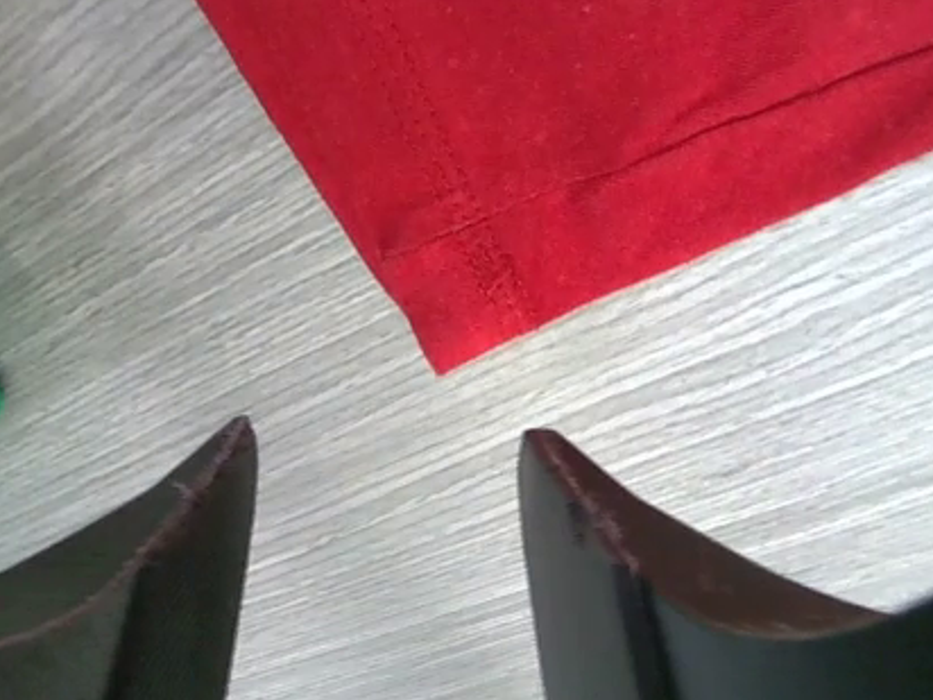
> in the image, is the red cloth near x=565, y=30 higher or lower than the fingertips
higher
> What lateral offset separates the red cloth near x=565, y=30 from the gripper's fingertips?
right by 3cm
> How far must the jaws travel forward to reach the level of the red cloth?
7cm
